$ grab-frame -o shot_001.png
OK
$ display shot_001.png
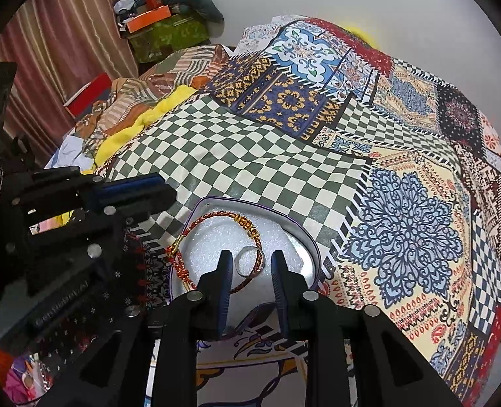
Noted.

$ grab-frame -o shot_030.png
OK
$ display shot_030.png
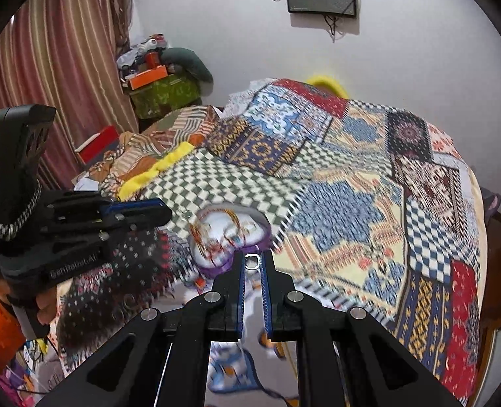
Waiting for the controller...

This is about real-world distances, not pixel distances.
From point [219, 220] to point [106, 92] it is 69.6 in.
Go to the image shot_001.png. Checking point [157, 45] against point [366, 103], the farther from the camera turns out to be point [157, 45].
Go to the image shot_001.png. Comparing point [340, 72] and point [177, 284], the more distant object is point [340, 72].
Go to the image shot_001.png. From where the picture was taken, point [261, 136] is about 8.8 in away.
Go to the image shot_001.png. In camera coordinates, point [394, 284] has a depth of 4.7 in.
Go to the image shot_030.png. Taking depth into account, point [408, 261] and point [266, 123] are 16.5 in apart.
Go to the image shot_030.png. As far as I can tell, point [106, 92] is 47.0 in from the camera.
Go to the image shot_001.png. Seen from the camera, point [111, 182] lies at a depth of 4.1 in.
